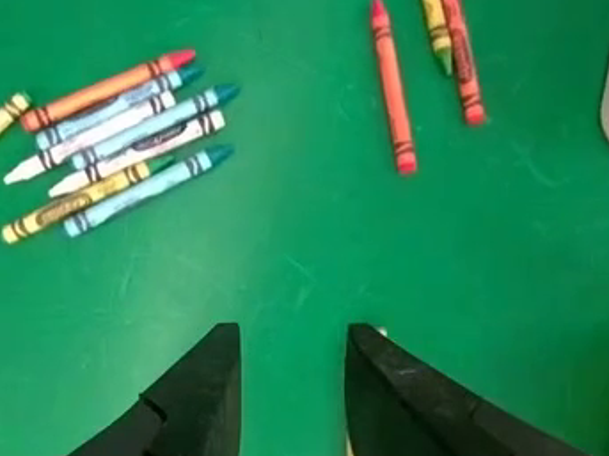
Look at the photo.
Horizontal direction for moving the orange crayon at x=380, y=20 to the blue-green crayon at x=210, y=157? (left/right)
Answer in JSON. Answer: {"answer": "left"}
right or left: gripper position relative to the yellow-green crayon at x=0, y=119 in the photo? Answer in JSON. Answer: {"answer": "right"}
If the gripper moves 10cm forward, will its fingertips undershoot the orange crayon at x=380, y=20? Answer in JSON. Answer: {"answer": true}
